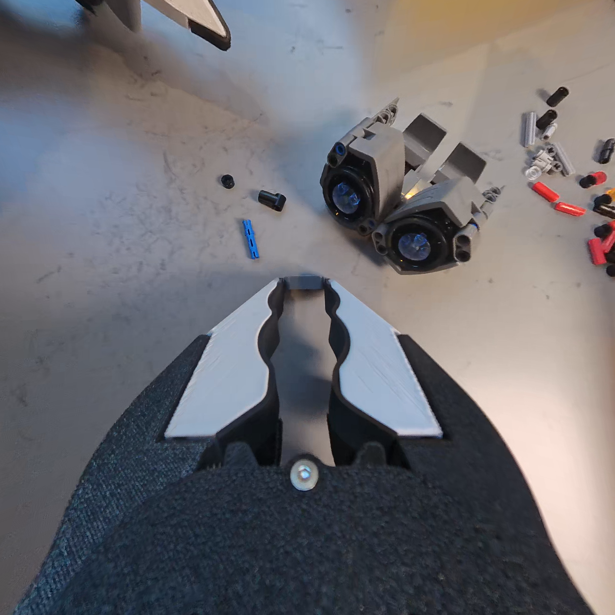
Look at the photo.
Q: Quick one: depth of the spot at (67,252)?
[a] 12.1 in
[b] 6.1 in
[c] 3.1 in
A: [b] 6.1 in
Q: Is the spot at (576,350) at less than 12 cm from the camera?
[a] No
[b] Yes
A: [a] No
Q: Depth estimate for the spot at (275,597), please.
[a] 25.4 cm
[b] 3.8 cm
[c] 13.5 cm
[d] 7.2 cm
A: [b] 3.8 cm
